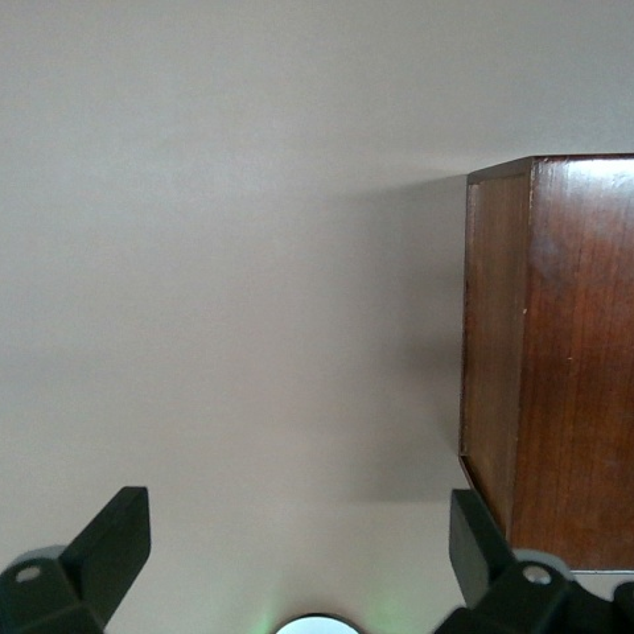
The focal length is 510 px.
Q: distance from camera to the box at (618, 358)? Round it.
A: 39 centimetres.
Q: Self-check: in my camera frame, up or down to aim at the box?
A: Up.
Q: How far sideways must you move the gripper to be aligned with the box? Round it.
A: Right 23 centimetres.
